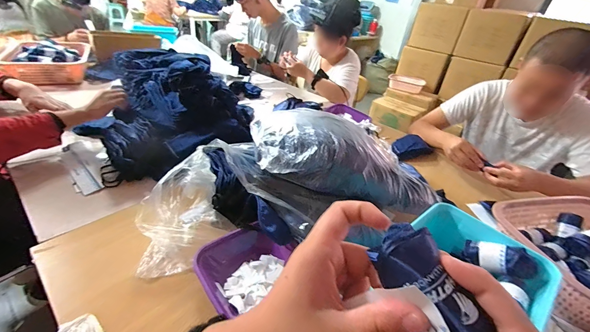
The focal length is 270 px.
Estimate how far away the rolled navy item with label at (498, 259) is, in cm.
42.4
